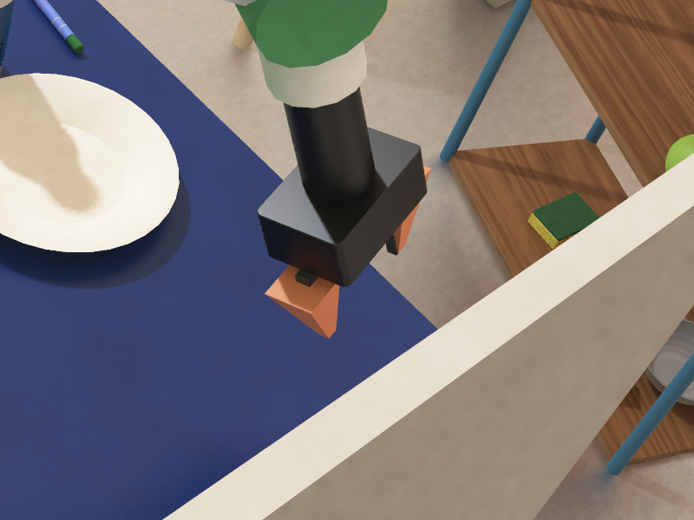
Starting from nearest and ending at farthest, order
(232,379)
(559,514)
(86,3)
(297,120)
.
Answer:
(297,120)
(232,379)
(86,3)
(559,514)

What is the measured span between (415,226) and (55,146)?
112.9 centimetres

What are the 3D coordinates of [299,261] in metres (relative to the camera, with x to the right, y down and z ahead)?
(-0.026, 0.001, 0.874)

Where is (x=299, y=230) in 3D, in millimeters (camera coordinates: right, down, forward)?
(-25, -15, 853)

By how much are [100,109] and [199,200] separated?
9.4 centimetres

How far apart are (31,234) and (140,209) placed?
79 mm

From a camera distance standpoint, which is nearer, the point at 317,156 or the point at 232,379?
the point at 317,156

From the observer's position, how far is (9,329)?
0.983 metres

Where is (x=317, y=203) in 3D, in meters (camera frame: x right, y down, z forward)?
(-0.016, -0.031, 0.865)

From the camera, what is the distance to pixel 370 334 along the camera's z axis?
1.069 metres

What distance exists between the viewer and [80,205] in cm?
105.8

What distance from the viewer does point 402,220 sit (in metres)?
0.891

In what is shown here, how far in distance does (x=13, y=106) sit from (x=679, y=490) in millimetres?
1199

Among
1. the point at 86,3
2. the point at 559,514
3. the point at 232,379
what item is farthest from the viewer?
the point at 559,514

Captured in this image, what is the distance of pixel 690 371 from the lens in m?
1.845

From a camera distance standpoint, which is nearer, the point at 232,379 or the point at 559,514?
the point at 232,379

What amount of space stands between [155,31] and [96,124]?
118.9 cm

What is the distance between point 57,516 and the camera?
91.2 cm

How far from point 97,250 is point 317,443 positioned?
481mm

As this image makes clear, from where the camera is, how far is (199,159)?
1.123m

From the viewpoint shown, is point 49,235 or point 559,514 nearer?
point 49,235

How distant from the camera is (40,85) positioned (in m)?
1.102

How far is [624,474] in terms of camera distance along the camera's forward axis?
2.009 m
